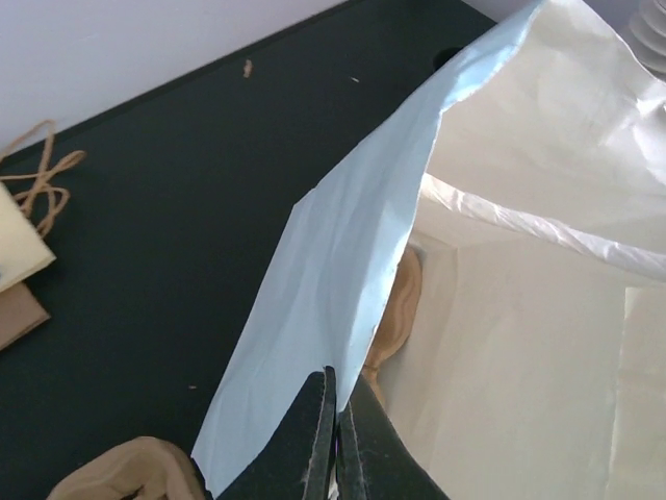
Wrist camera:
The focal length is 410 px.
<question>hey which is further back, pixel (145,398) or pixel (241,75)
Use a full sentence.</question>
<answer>Between pixel (145,398) and pixel (241,75), the object deeper in the scene is pixel (241,75).</answer>
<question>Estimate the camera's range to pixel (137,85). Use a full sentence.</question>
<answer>Relative to the camera, pixel (137,85) sits at a depth of 574 millimeters.</answer>
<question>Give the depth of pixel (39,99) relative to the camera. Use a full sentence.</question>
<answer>Seen from the camera, pixel (39,99) lies at a depth of 498 millimeters.</answer>
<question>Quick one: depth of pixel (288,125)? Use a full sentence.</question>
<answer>From the viewpoint of this photo, pixel (288,125) is 554 millimeters away.</answer>
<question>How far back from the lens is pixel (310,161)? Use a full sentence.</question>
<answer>In camera coordinates, pixel (310,161) has a depth of 526 millimeters.</answer>
